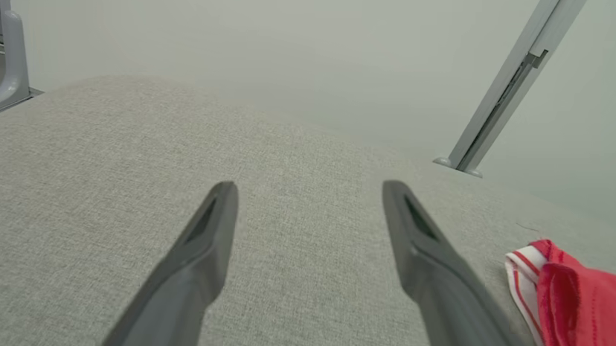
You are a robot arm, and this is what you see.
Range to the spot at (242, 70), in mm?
about 729 millimetres

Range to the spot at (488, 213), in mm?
about 351 millimetres

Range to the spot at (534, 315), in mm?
about 233 millimetres

